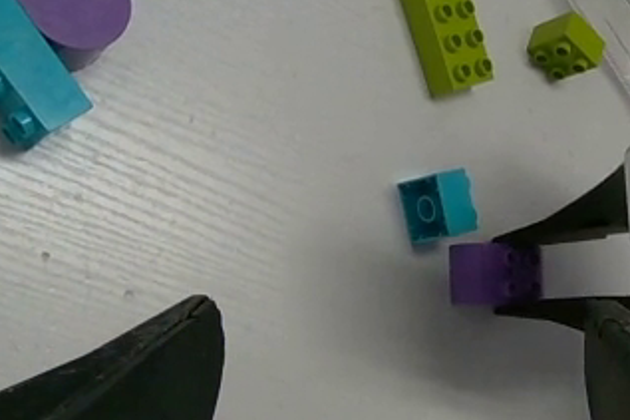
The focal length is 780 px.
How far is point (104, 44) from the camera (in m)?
0.284
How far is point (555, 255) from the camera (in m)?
0.468
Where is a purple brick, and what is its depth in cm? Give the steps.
Position in the image: (493, 275)
Edges: (450, 274), (539, 274)
Apparent size = 539 − 450 = 89 px
True size ≈ 4.8 cm
Depth = focal length × true size ÷ apparent size = 780 × 4.8 ÷ 89 = 42.1 cm
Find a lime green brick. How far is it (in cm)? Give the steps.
Position in the image: (436, 0)
Edges: (414, 39), (475, 19)
Apparent size = √((475 − 414)² + (39 − 19)²) = 64 px
True size ≈ 3.5 cm
Depth = focal length × true size ÷ apparent size = 780 × 3.5 ÷ 64 = 42.7 cm
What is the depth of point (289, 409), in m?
0.347
